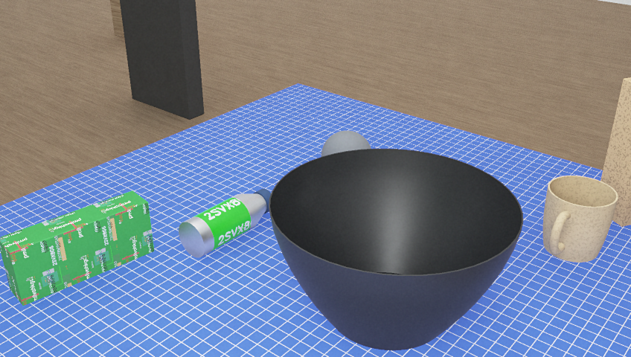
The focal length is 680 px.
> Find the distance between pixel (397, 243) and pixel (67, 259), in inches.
14.2
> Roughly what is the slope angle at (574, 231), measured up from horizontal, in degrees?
87
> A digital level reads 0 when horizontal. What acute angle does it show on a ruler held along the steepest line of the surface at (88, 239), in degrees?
90
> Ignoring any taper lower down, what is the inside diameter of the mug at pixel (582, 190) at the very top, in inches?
2.8
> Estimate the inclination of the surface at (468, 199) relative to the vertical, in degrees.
18
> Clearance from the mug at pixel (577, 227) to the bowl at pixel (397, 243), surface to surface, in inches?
3.8
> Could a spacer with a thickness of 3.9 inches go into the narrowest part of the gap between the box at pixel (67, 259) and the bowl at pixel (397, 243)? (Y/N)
Y.
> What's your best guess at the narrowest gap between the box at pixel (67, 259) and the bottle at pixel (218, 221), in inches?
1.2
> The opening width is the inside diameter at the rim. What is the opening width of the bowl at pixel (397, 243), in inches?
9.3
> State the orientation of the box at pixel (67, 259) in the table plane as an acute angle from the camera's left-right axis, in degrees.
42
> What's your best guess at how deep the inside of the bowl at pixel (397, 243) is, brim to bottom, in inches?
5.0
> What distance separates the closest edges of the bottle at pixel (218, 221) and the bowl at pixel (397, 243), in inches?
4.4
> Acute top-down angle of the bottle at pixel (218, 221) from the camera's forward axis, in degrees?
40
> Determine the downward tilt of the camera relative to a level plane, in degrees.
28
